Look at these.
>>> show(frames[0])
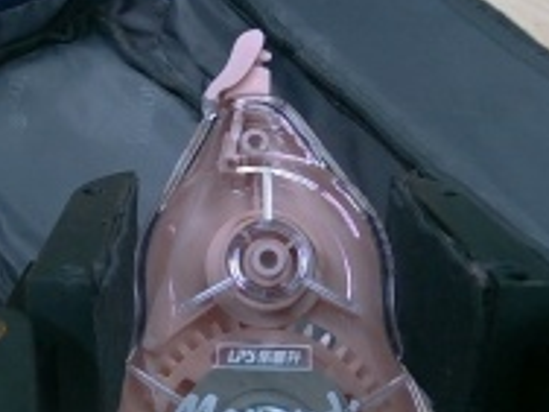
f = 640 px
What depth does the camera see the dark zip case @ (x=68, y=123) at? The depth is 0.226 meters.
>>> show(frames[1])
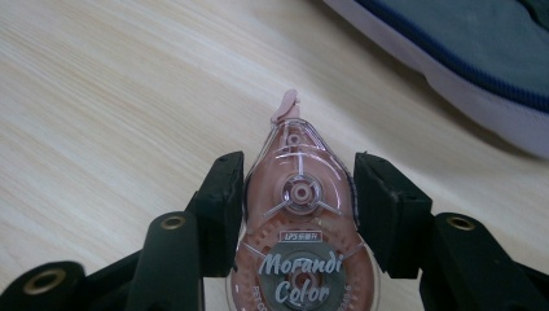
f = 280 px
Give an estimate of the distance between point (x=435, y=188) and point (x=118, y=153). Around 0.165 meters.
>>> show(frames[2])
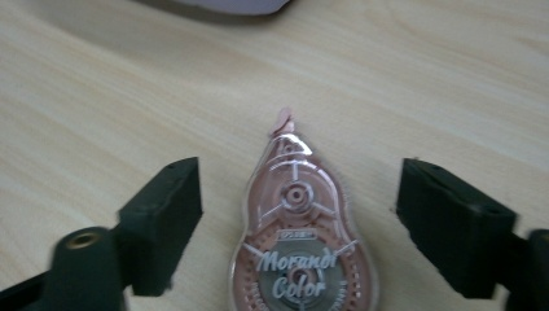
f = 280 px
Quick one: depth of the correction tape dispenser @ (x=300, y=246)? About 0.101 meters from the camera.
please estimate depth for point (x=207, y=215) 0.120 meters, roughly.
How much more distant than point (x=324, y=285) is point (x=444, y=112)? My estimate is 0.033 meters.
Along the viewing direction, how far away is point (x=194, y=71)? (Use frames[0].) Depth: 0.241 meters.
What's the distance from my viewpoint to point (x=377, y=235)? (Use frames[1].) That's 0.078 meters.
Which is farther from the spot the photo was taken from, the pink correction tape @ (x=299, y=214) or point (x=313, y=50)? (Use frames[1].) That's point (x=313, y=50).
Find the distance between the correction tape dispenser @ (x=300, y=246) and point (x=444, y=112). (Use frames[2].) The distance is about 0.092 meters.
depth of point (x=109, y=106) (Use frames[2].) Maybe 0.147 meters.
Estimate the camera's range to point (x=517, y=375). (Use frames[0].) Maybe 0.076 meters.
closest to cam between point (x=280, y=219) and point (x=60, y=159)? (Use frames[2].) Should be point (x=280, y=219).
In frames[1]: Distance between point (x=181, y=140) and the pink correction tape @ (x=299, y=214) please That's roughly 0.093 meters.
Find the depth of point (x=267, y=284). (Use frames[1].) It's 0.075 meters away.
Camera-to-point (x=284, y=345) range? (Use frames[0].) Approximately 0.088 meters.
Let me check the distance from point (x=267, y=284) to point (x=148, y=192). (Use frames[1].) Approximately 0.093 meters.
